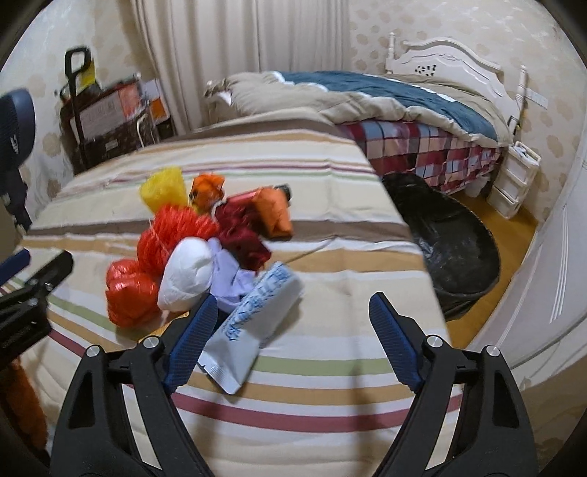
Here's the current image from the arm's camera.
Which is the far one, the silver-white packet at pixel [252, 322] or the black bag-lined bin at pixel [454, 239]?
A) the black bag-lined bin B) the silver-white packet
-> A) the black bag-lined bin
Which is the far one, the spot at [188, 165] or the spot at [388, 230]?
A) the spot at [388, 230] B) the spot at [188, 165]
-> B) the spot at [188, 165]
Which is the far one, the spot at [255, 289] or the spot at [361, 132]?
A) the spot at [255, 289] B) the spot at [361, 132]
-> B) the spot at [361, 132]
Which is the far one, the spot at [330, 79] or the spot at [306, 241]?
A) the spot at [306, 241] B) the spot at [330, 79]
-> B) the spot at [330, 79]
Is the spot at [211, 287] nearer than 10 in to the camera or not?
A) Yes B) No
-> A) Yes
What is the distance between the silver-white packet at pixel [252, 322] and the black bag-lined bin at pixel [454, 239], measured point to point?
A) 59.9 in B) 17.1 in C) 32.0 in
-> B) 17.1 in
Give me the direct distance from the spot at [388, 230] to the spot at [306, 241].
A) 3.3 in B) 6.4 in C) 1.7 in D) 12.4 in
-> A) 3.3 in
